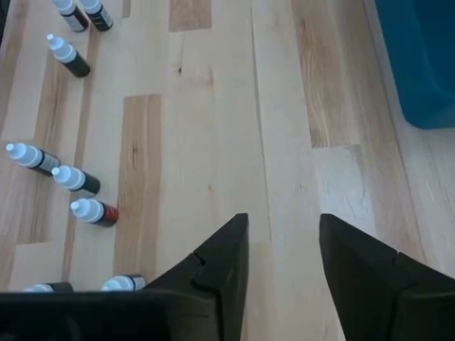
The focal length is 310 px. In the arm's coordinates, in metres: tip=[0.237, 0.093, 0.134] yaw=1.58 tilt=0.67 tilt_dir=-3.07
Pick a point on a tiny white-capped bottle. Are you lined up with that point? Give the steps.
Tiny white-capped bottle: at (29, 156)
Where the gripper would land if lowered straight down: (276, 250)
Error right in the image ≈ -0.203 m
Error up in the image ≈ 0.073 m
Image right, in the arm's axes = (cos(yaw), sin(yaw)) = (cos(1.58), sin(1.58)) = (-0.009, 1.000)
Image up, in the arm's axes = (-sin(yaw), cos(yaw)) = (-1.000, -0.009)
Move = error right × image right + error up × image up = -0.203 × (-0.009, 1.000) + 0.073 × (-1.000, -0.009) = (-0.071, -0.204) m
Goal = tip + move = (0.237, 0.093) + (-0.071, -0.204) = (0.166, -0.111) m
Length of the move = √((-0.071)² + (-0.204)²) = 0.216 m
Lined up (within 0.02 m)? 0.216 ≥ 0.02, so no
